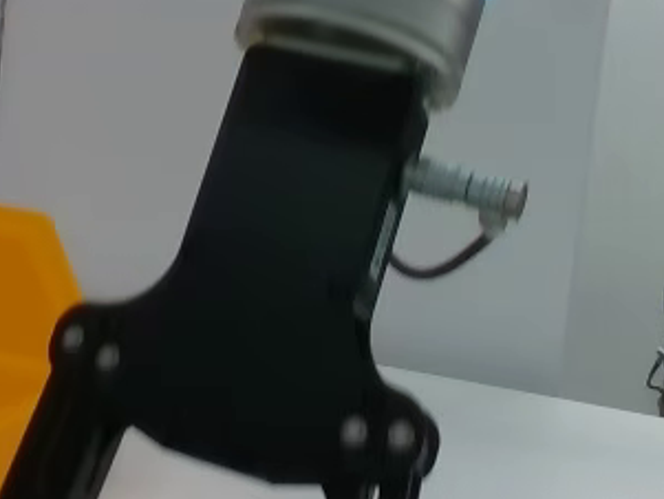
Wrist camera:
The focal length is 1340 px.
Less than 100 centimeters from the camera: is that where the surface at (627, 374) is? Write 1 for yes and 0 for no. 0
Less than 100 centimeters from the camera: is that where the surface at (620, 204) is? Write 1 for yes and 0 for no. 0
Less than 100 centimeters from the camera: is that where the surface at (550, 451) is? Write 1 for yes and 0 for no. 1
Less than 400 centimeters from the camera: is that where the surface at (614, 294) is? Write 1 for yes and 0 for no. 1
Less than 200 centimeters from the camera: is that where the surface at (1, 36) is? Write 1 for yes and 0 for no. 1
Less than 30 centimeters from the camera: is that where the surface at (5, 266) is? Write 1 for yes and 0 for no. 0
